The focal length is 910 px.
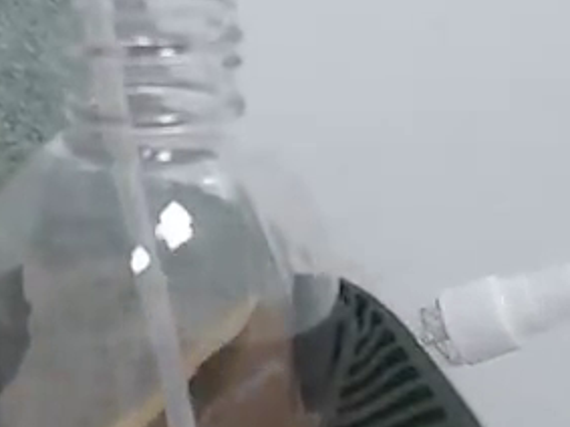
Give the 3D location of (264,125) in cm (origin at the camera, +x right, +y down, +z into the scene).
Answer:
(-1.1, -4.8, 50.0)

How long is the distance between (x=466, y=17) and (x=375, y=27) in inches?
1.78

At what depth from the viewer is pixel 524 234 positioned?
45.7 cm

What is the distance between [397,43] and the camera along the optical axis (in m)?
0.463

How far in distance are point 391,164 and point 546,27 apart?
100 mm

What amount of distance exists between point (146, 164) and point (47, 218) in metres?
0.016

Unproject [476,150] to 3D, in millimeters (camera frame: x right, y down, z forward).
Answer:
(93, -32, 459)

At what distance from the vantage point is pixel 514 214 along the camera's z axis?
45.7cm

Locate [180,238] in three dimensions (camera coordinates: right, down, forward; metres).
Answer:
(-0.014, 0.003, 0.121)

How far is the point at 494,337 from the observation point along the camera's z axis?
0.882ft

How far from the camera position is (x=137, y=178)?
120mm

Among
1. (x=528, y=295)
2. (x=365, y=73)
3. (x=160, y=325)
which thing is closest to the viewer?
(x=160, y=325)

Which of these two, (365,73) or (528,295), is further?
(365,73)

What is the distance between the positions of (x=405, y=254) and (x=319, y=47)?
0.382 ft

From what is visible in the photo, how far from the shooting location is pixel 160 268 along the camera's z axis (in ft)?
0.393

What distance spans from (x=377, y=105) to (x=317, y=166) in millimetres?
47

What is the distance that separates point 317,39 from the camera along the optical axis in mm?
480

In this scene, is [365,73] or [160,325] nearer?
[160,325]

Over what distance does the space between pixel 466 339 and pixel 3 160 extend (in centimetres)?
17.8

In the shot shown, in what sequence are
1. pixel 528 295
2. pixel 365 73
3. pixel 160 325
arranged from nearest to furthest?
pixel 160 325 < pixel 528 295 < pixel 365 73

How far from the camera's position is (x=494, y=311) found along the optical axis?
26.8 centimetres

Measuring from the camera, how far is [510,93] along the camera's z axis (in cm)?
44.6
